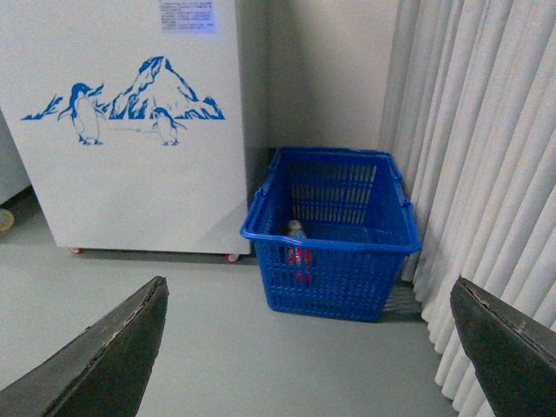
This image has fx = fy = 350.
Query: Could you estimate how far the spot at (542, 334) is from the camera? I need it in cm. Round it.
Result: Looks like 8 centimeters.
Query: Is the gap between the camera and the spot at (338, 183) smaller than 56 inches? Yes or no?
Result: Yes.
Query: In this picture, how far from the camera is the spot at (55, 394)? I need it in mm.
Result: The depth is 60 millimeters.
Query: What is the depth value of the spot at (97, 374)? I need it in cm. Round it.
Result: I'd say 7 centimeters.
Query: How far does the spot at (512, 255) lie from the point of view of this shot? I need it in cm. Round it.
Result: The camera is 46 centimeters from the spot at (512, 255).
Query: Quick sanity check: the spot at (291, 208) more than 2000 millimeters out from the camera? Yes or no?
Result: No.
